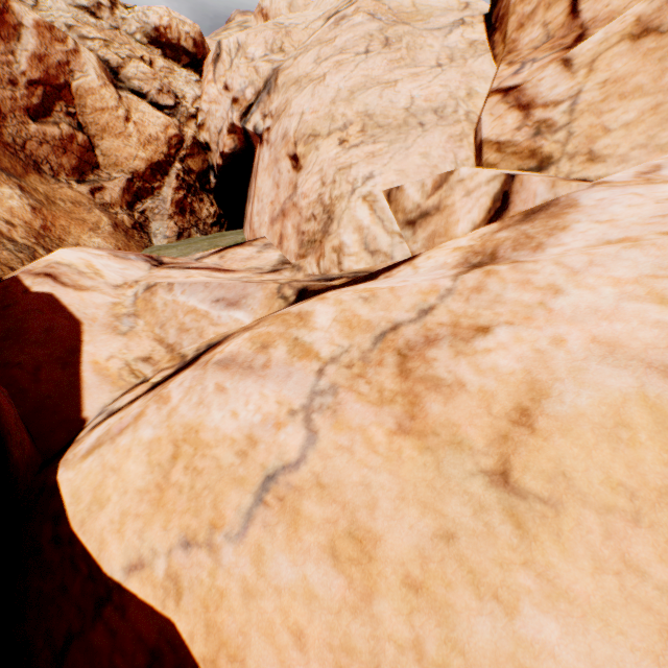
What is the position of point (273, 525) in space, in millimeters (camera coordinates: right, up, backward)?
(-516, -1648, -2873)

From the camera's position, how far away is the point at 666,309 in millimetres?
2666

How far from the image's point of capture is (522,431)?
2.64 meters

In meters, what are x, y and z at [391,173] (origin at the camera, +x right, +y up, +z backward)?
(1.34, 3.71, -7.73)

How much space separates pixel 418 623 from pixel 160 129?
18593mm

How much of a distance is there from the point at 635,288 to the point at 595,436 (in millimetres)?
1396

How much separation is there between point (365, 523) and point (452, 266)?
344 centimetres

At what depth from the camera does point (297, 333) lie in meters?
4.50

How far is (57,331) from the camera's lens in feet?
21.3

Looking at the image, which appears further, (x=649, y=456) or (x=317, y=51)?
(x=317, y=51)

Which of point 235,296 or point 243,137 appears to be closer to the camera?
point 235,296

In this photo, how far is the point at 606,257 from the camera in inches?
124

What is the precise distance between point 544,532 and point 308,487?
5.97 feet

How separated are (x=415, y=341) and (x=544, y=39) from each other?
400 inches

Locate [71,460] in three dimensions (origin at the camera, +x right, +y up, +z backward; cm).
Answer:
(-323, -156, -411)

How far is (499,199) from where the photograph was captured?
219 inches

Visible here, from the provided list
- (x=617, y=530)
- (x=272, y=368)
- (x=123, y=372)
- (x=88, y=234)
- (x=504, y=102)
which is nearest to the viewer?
(x=617, y=530)

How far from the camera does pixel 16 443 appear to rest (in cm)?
382

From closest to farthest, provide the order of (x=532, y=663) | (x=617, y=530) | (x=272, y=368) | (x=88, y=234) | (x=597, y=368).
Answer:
1. (x=532, y=663)
2. (x=617, y=530)
3. (x=597, y=368)
4. (x=272, y=368)
5. (x=88, y=234)

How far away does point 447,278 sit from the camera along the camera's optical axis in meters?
3.92

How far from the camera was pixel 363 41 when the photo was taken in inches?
436

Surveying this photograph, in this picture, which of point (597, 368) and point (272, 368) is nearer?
point (597, 368)

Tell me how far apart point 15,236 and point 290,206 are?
8.35 m
